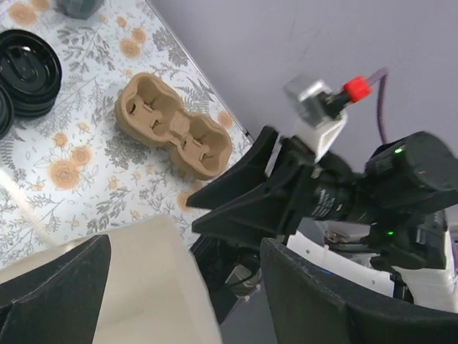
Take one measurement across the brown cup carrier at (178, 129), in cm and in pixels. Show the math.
Actual size ≈ 21.8 cm
Endpoints: (122, 91), (227, 162)
Apparent size = √((227 − 122)² + (162 − 91)²) = 127 px
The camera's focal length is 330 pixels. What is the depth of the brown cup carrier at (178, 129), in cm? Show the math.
Depth = focal length × actual size ÷ apparent size = 330 × 21.8 ÷ 127 = 56.6 cm
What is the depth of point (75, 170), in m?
0.512
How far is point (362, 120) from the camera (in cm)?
61.2
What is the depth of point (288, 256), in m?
0.115
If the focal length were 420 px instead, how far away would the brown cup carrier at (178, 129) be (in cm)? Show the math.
Depth = focal length × actual size ÷ apparent size = 420 × 21.8 ÷ 127 = 72.1 cm
